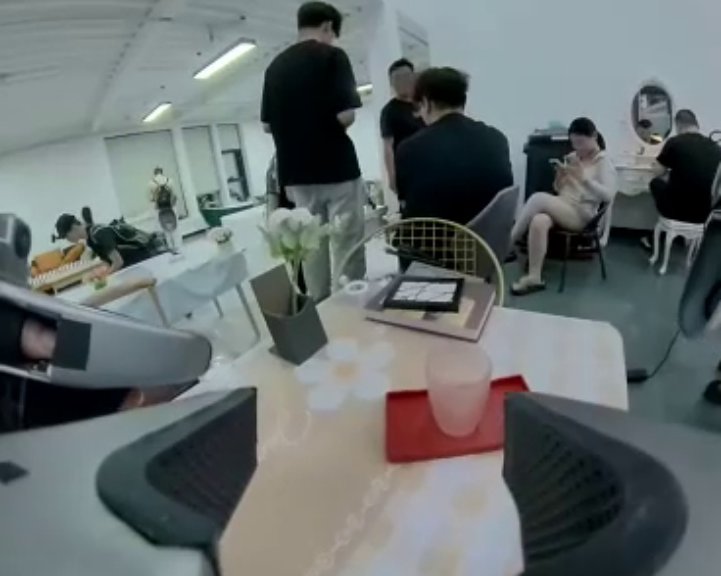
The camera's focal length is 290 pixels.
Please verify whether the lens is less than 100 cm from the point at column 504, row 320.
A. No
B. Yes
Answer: B
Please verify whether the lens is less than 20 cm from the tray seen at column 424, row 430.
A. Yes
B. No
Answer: B
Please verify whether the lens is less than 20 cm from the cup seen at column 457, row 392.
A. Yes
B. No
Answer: B
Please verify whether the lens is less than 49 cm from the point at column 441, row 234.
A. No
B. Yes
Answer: A
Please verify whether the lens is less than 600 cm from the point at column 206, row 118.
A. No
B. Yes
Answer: B
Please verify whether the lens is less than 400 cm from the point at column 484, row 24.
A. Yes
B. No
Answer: A
